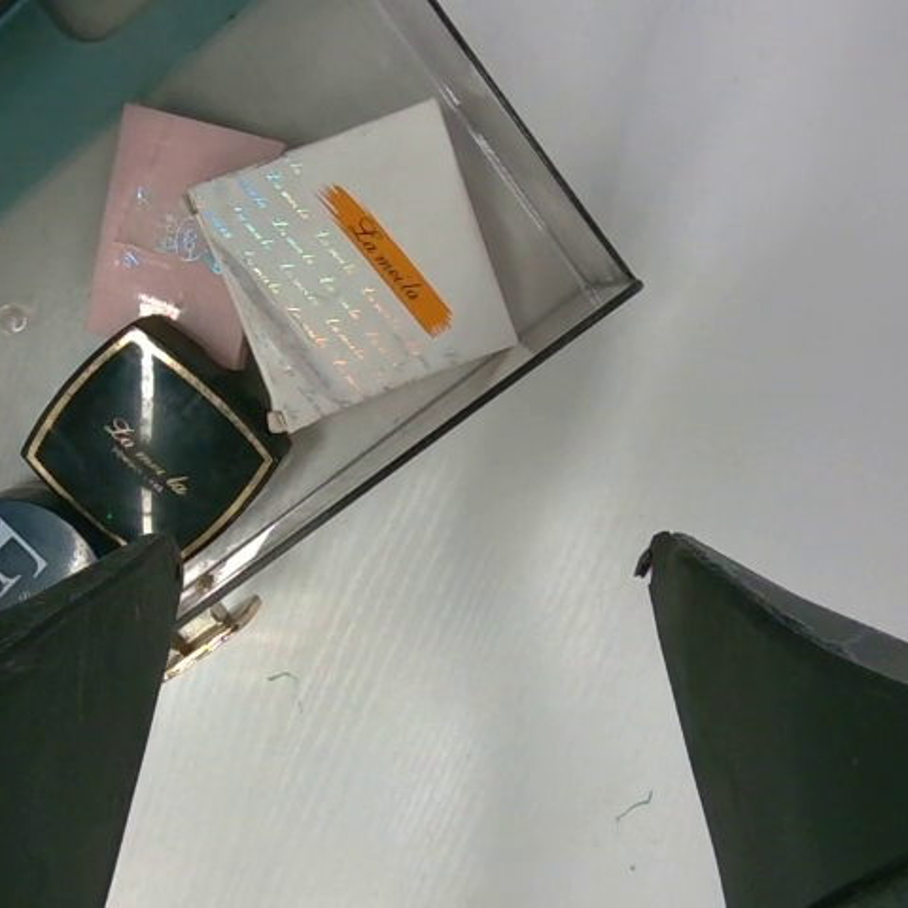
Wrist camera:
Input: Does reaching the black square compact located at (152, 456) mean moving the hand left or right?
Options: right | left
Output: left
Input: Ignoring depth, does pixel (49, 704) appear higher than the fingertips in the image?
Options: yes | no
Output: no
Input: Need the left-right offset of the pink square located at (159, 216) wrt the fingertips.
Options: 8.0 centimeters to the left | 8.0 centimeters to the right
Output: 8.0 centimeters to the left
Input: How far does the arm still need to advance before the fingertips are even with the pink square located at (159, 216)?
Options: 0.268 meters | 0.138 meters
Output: 0.138 meters
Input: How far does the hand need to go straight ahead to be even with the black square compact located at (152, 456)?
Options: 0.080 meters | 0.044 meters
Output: 0.080 meters
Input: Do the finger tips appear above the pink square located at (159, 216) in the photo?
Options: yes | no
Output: no
